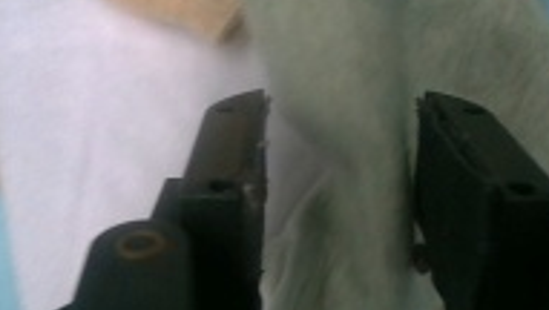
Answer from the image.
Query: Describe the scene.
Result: Two black gripper jaws reach in from the bottom of a blurry close-up, over soft, greyish-green and white cloth. Part of a tan object shows at the top, and there are bits of blue at the edges.
Query: does the camera sit more than 25 cm from pixel 27,73
Reply YES or NO.
Result: NO
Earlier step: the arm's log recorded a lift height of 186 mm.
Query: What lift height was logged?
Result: The logged lift height was 186 mm.
Query: Could you estimate how far pixel 492,76 is from the camera? Answer in centimeters.
Result: 11.2 cm
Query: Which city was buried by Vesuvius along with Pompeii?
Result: Herculaneum was also buried when Vesuvius erupted in AD 79.
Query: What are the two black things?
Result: They are the jaws of the gripper.
